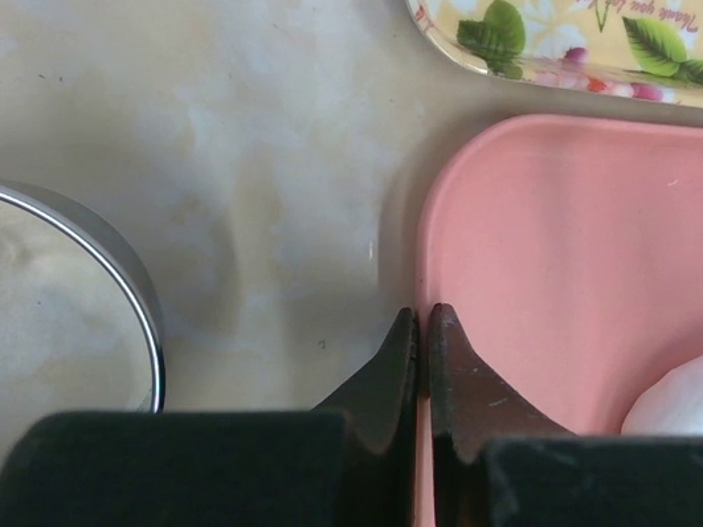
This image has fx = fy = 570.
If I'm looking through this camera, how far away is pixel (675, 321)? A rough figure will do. 17 cm.
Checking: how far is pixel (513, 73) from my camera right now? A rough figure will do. 14 cm.
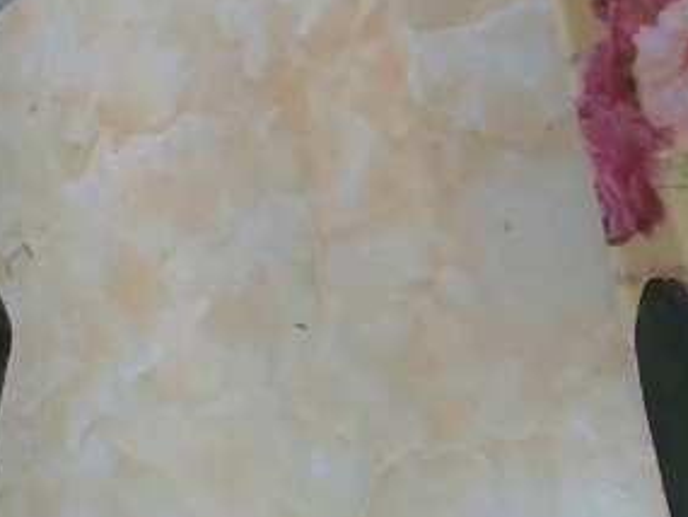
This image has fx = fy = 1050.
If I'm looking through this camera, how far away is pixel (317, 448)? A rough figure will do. 29 cm.
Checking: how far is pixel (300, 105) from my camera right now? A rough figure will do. 29 cm.
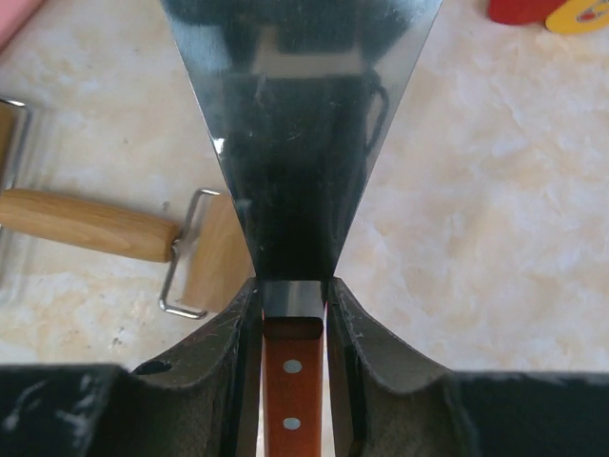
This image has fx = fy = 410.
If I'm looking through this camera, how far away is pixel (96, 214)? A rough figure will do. 21 cm.
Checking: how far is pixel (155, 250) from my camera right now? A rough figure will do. 22 cm.
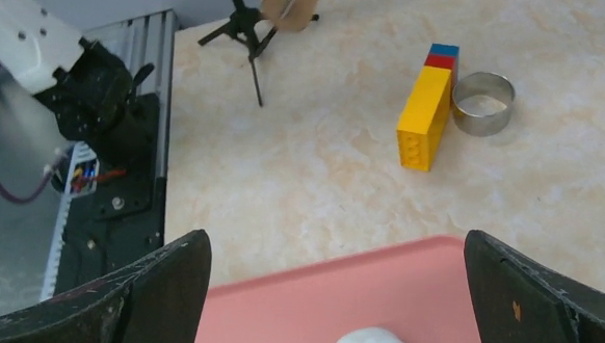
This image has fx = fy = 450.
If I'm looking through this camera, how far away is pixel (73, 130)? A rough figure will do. 51 cm.
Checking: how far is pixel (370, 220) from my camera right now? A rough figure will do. 46 cm.
